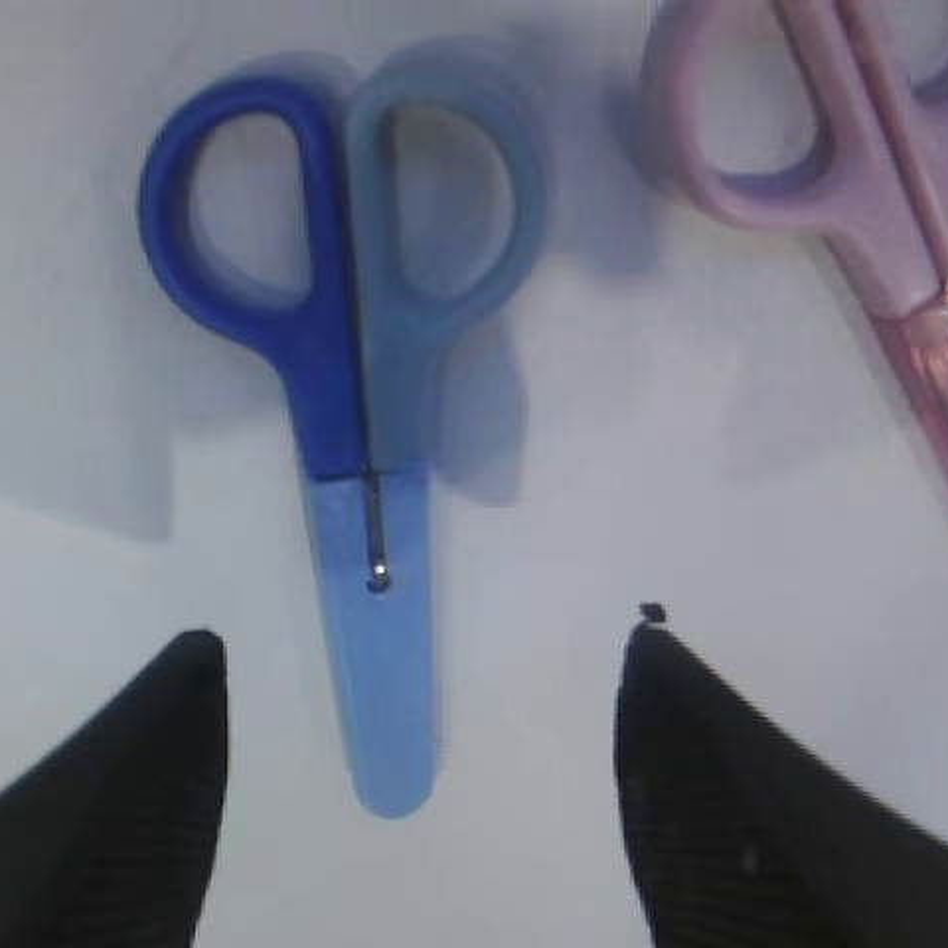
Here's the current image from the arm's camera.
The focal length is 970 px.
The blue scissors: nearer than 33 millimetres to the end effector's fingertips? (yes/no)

No

